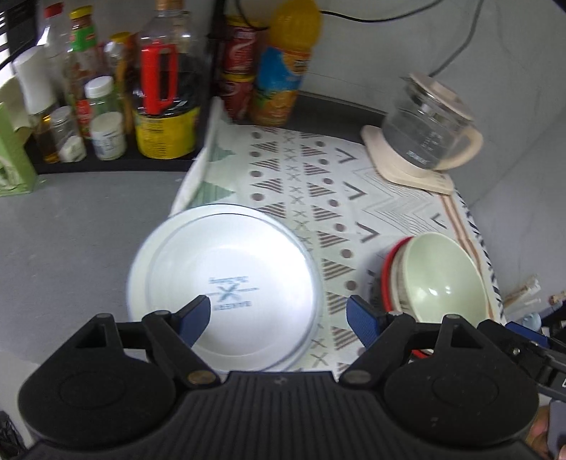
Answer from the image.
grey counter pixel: <75, 227>
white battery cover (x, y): Not found
